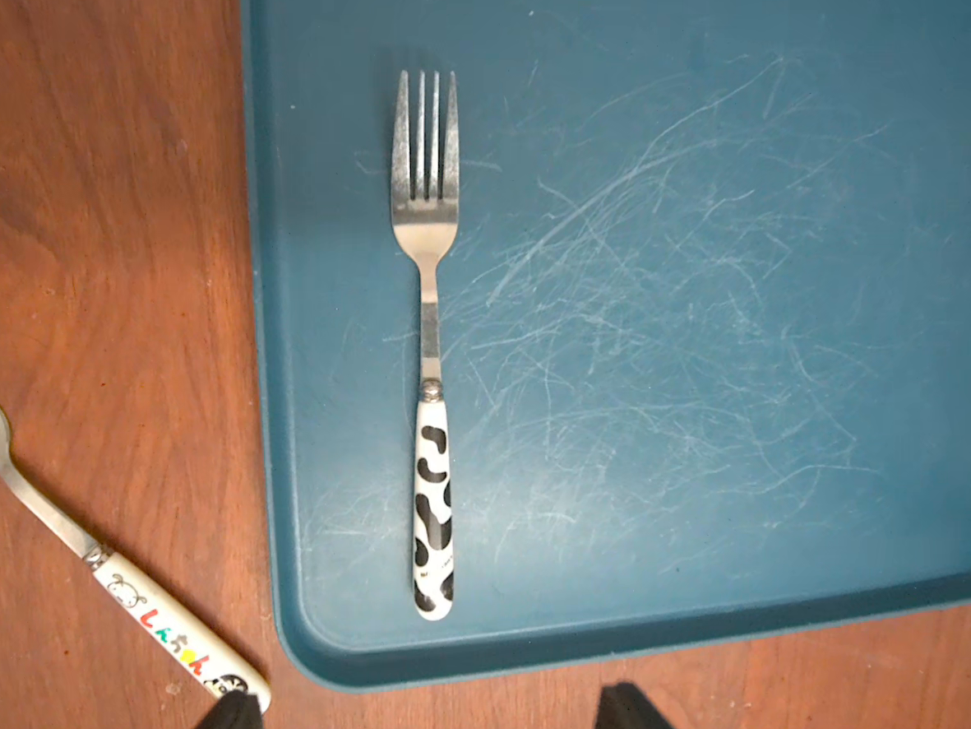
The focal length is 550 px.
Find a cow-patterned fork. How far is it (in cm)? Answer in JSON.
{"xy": [427, 164], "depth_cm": 18.7}
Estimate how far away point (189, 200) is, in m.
0.180
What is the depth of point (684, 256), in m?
0.214
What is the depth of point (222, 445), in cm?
19.8
